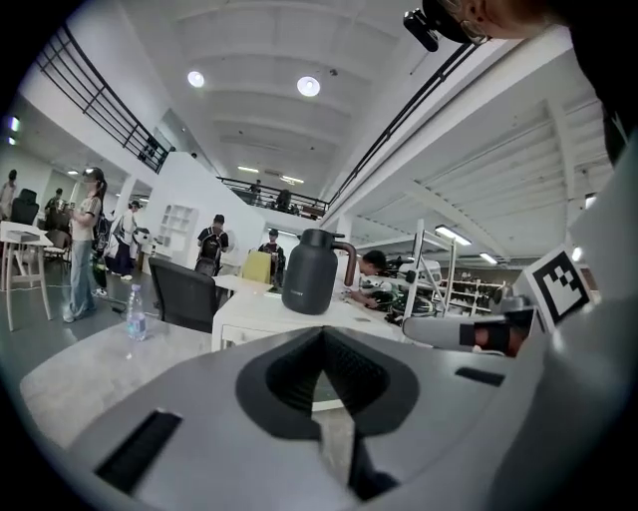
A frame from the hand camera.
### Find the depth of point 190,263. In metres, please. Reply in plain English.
I'd estimate 2.99 m.

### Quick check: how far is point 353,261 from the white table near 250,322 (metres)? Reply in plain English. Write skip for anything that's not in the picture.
It comes to 0.27 m.

